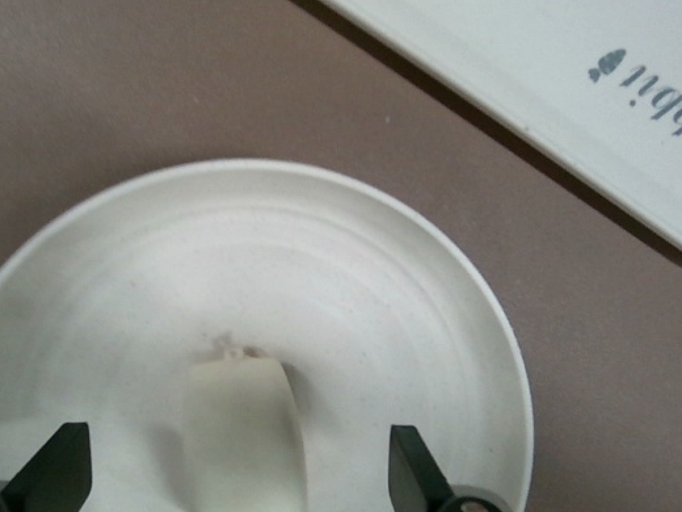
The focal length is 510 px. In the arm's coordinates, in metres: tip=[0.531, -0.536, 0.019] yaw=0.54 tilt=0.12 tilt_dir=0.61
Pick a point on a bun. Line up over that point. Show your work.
Bun: pixel (240, 448)
Going straight down, the gripper lands at: (239, 455)
Gap right in the image ≈ 0.000 m
Gap up in the image ≈ 0.006 m
Image right, in the arm's axes = (cos(yaw), sin(yaw)) = (cos(0.54), sin(0.54)) = (0.858, 0.514)
Image up, in the arm's axes = (-sin(yaw), cos(yaw)) = (-0.514, 0.858)
Move = gap right × image right + gap up × image up = 0.000 × (0.858, 0.514) + 0.006 × (-0.514, 0.858) = (-0.003, 0.005) m
Goal = tip + move = (0.531, -0.536) + (-0.003, 0.005) = (0.528, -0.531) m
Length of the move = √((-0.003)² + 0.005²) = 0.006 m
Already lined up (within 0.02 m)? 0.006 < 0.02, so yes
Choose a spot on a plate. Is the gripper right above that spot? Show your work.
Plate: pixel (83, 285)
Going straight down, the gripper lands at: (239, 455)
Gap right in the image ≈ -0.050 m
Gap up in the image ≈ 0.055 m
Image right, in the arm's axes = (cos(yaw), sin(yaw)) = (cos(0.54), sin(0.54)) = (0.858, 0.514)
Image up, in the arm's axes = (-sin(yaw), cos(yaw)) = (-0.514, 0.858)
Move = gap right × image right + gap up × image up = -0.050 × (0.858, 0.514) + 0.055 × (-0.514, 0.858) = (-0.071, 0.021) m
Goal = tip + move = (0.531, -0.536) + (-0.071, 0.021) = (0.460, -0.515) m
Length of the move = √((-0.071)² + 0.021²) = 0.074 m
Lined up (within 0.02 m)? 0.074 ≥ 0.02, so no
